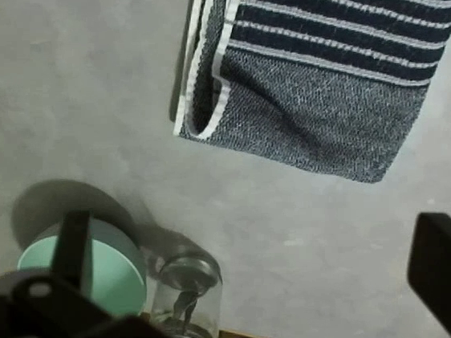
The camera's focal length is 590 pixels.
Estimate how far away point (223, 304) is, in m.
0.756
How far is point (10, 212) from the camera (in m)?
0.737
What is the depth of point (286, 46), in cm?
51.8
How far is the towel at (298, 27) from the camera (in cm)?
50.3
